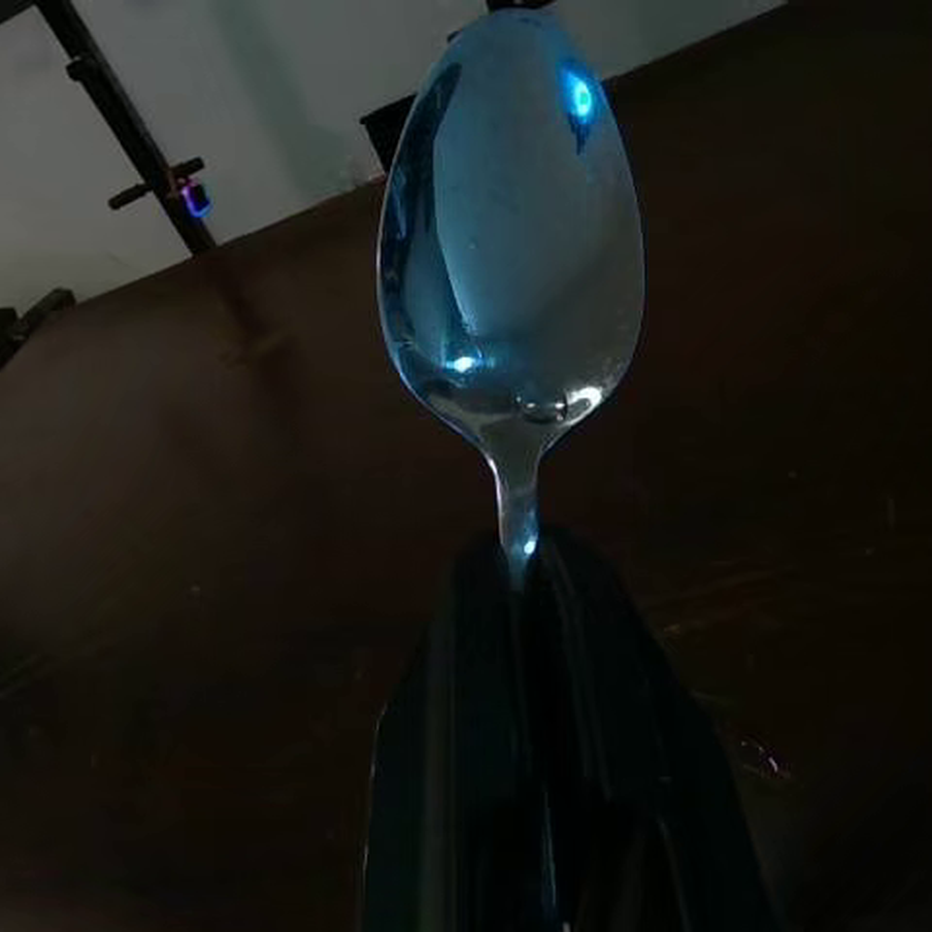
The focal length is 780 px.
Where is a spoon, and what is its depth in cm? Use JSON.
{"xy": [511, 228], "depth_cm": 11.7}
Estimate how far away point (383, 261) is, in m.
0.126
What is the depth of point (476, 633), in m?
0.081
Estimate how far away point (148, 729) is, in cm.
25.5
